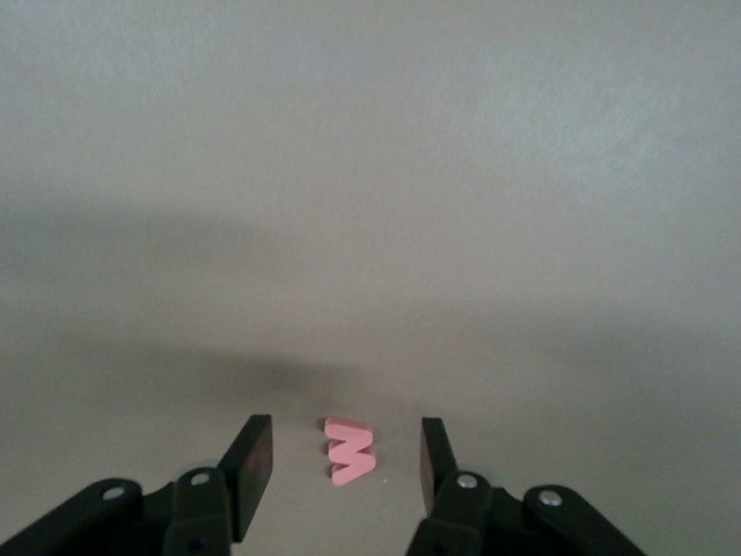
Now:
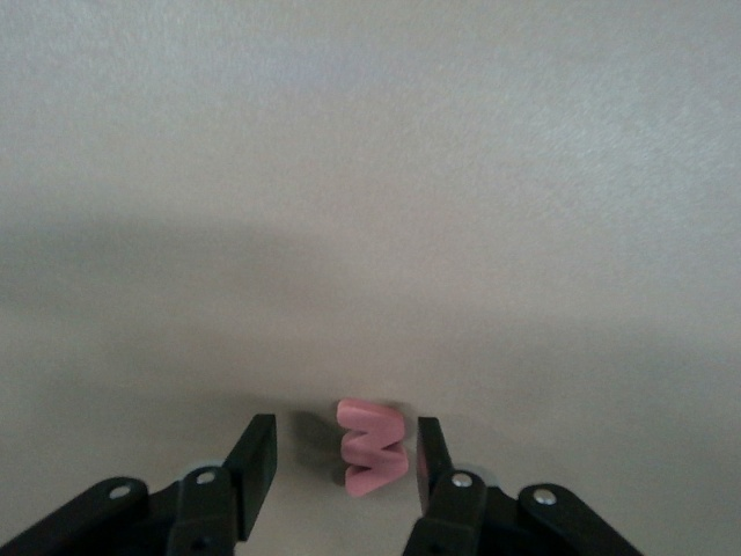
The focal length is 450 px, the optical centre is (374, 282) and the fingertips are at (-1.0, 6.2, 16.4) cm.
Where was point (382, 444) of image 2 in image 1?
[357, 448]
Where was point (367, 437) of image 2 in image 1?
[347, 443]
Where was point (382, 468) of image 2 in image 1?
[358, 464]
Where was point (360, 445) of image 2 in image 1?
[341, 449]
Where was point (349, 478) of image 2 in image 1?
[333, 474]
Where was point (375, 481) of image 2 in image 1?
[352, 474]
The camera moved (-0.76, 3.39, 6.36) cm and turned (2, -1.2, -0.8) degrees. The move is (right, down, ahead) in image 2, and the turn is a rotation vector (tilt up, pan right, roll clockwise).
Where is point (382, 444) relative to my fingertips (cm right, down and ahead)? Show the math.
In image 1: (357, 448)
Lens distortion: small
With the camera's turn undone = (357, 448) rotated by (-2, 1.2, 0.8) degrees = (364, 466)
Parallax in y = 466 - 444 = 22 px
Pixels from centre = 466 - 282 = 184 px
Depth = (focal length * move down - pixels from centre * move ahead) / parallax = (450 * 3.39 - 184 * 6.36) / 22 = (1525.5 - 1170.24) / 22 = 355.26 / 22 = 16.1 cm
Right of the camera = (x - centre x) * depth / focal length = (382 - 374) * 16.1 / 450 = 0.3 cm
Down from the camera = (y - centre y) * depth / focal length = (444 - 282) * 16.1 / 450 = 5.8 cm
Offset = (right, down, depth) - fingertips = (0.3, 5.8, 16.1) - (-1.0, 6.2, 16.4) = (1.3, -0.4, -0.3) cm
Would the fingertips close on that exact spot? yes
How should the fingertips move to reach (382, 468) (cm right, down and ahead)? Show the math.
In image 1: (358, 464)
Lens distortion: small
With the camera's turn undone = (358, 464) rotated by (-2, 1.2, 0.8) degrees = (365, 482)
Parallax in x = 365 - 382 = -17 px
Pixels from centre = 365 - 374 = -9 px
Depth = (focal length * move right - pixels from centre * move ahead) / parallax = (450 * (-0.76) - (-9) * 6.36) / (-17) = (-342 - (-57.24)) / (-17) = -284.76 / (-17) = 16.8 cm
Right of the camera = (x - centre x) * depth / focal length = (382 - 374) * 16.8 / 450 = 0.3 cm
Down from the camera = (y - centre y) * depth / focal length = (468 - 282) * 16.8 / 450 = 6.9 cm
Offset = (right, down, depth) - fingertips = (0.3, 6.9, 16.8) - (-1.0, 6.2, 16.4) = (1.3, 0.7, 0.4) cm
Would the fingertips close on that exact spot? yes
